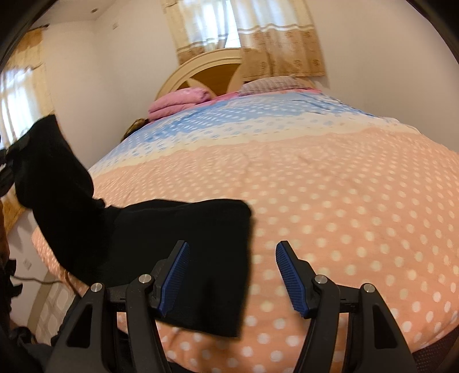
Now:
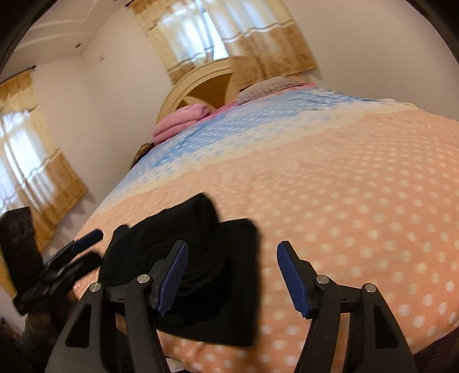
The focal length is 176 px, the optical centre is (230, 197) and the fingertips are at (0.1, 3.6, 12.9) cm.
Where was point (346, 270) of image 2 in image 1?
[340, 266]
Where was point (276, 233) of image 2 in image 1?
[270, 220]
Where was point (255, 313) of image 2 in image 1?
[242, 302]
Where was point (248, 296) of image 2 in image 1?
[238, 284]
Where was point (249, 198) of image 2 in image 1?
[244, 183]
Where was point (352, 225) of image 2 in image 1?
[349, 224]
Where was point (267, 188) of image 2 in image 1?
[264, 175]
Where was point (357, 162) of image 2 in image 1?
[358, 167]
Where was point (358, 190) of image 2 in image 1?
[357, 192]
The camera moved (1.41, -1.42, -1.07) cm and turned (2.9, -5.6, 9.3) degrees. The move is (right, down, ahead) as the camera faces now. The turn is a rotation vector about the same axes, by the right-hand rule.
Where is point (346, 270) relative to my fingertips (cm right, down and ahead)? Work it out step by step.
Same point in image 1: (340, 266)
Lens distortion: significant, but it mostly cancels in the depth
With the camera's turn undone = (340, 266) rotated by (-2.9, 5.6, -9.3) degrees = (380, 260)
Parallax in x = 380 - 346 = 34 px
Pixels from centre = 380 - 230 = 150 px
Depth = (focal length * move right - pixels from centre * move ahead) / parallax = (176 * 1.41 - 150 * (-1.07)) / 34 = (248.16 - (-160.5)) / 34 = 408.66 / 34 = 12.0 cm
Right of the camera ~ 10.0 cm
Down from the camera ~ 6.4 cm
From the fingertips = (right, down, depth) - fingertips = (10.0, 6.4, 12.0) - (0.1, 3.6, 12.9) = (9.9, 2.8, -0.9) cm
If I closed now, would that point be between the fingertips? no
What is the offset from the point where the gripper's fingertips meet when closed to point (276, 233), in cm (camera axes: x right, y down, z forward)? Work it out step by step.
Same point in image 1: (270, 220)
Lens distortion: small
With the camera's turn undone = (270, 220) rotated by (-2.9, 5.6, -9.3) degrees = (293, 221)
Parallax in x = 293 - 276 = 17 px
Pixels from centre = 293 - 230 = 63 px
Depth = (focal length * move right - pixels from centre * move ahead) / parallax = (176 * 1.41 - 63 * (-1.07)) / 17 = (248.16 - (-67.41)) / 17 = 315.57 / 17 = 18.6 cm
Right of the camera = (x - centre x) * depth / focal length = (276 - 230) * 18.6 / 176 = 4.9 cm
Down from the camera = (y - centre y) * depth / focal length = (233 - 197) * 18.6 / 176 = 3.8 cm
From the fingertips = (right, down, depth) - fingertips = (4.9, 3.8, 18.6) - (0.1, 3.6, 12.9) = (4.8, 0.2, 5.7) cm
If I closed now, would that point be between the fingertips? no
